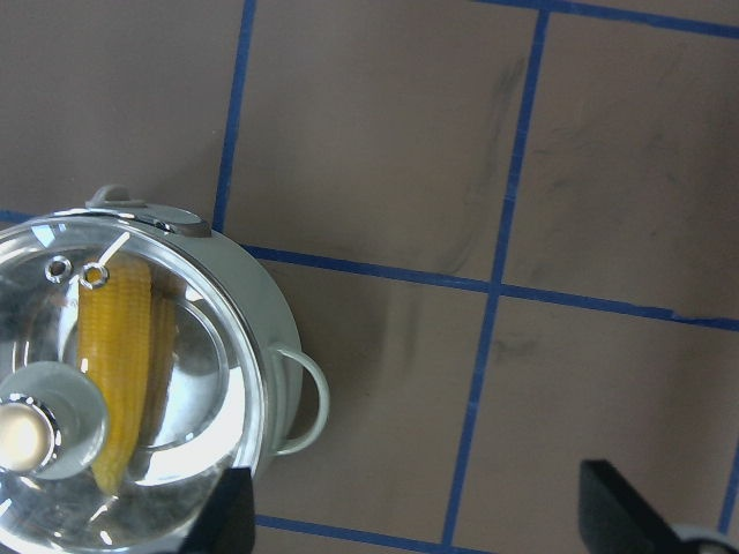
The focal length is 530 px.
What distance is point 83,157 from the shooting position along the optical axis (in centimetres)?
45.3

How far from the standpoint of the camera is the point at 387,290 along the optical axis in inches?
17.87

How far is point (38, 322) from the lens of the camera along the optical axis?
381 millimetres

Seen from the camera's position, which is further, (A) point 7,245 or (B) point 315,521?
(B) point 315,521

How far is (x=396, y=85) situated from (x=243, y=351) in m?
0.25

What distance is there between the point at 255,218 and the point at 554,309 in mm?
265

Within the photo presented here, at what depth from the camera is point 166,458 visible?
398 millimetres

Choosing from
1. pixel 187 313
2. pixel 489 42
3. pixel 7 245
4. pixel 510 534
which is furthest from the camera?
pixel 510 534

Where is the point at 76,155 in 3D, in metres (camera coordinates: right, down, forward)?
(-0.255, -0.101, 0.454)

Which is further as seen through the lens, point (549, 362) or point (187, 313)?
point (549, 362)

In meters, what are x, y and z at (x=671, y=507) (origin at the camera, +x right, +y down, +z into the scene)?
(0.255, 0.203, 0.459)

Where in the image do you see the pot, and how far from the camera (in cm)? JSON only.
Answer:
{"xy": [267, 336], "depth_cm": 35.5}

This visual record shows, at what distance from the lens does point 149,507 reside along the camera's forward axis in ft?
1.25

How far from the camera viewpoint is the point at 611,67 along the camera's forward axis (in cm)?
43.5

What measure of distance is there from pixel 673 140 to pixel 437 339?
0.26 m

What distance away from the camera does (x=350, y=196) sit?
0.45 metres

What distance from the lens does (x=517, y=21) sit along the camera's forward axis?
434 millimetres

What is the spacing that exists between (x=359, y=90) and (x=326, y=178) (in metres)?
0.08
